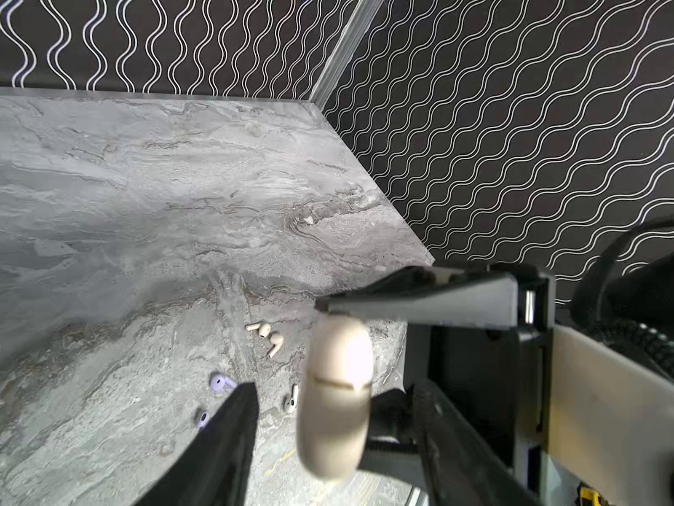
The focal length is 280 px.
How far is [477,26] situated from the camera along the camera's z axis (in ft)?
1.863

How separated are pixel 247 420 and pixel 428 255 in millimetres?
698

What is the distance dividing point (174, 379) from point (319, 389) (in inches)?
11.86

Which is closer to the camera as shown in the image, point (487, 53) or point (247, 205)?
point (247, 205)

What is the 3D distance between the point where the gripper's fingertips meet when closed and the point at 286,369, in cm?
31.4

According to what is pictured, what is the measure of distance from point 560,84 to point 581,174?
16.4 cm

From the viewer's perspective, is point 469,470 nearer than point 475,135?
Yes

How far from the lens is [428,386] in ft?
0.293

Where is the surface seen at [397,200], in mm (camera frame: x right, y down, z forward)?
(176, -145, 816)

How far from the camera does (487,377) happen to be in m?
0.130

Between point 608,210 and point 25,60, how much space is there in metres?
0.975

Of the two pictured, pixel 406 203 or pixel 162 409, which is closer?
pixel 162 409

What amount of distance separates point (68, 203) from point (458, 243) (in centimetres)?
75.7

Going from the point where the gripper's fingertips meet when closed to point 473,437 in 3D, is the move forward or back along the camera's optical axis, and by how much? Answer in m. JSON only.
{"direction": "back", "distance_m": 0.026}

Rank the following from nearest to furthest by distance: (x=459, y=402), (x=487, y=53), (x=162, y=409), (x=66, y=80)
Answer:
1. (x=459, y=402)
2. (x=162, y=409)
3. (x=66, y=80)
4. (x=487, y=53)

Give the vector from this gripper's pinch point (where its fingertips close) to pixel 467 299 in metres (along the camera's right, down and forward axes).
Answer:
(0.053, -0.029, 0.018)

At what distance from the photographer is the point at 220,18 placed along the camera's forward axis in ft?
1.616

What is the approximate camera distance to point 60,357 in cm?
27.5

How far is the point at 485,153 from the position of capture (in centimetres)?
63.2

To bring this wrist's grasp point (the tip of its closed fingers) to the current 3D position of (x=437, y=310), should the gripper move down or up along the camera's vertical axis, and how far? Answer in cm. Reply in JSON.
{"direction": "up", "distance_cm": 2.5}

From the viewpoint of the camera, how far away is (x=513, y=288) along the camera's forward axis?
0.383ft

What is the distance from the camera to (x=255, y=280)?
1.402 ft

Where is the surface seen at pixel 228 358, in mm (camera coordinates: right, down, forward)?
(-133, 119, 355)

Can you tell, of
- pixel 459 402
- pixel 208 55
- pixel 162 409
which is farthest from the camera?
pixel 208 55

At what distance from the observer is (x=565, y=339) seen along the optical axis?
4.82 inches

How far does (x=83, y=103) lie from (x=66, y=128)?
58 mm

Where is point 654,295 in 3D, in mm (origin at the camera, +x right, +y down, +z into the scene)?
(156, 19, 139)
